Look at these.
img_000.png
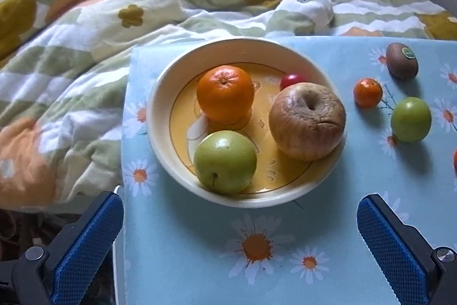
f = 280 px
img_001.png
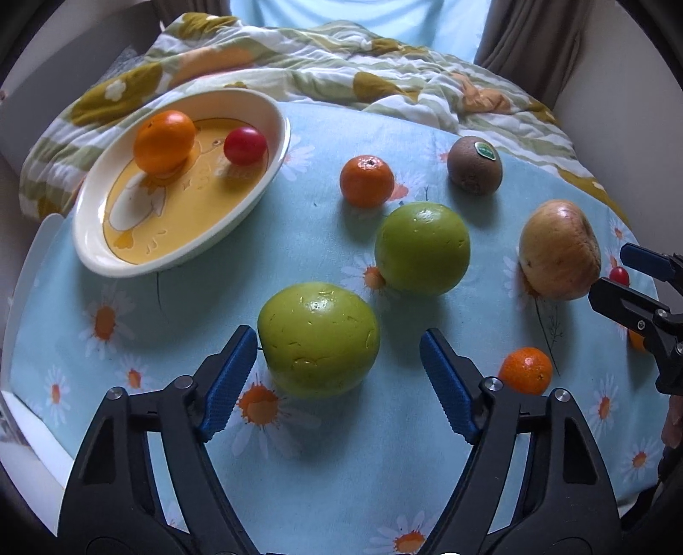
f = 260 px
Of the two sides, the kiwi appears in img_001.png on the right.
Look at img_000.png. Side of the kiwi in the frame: right.
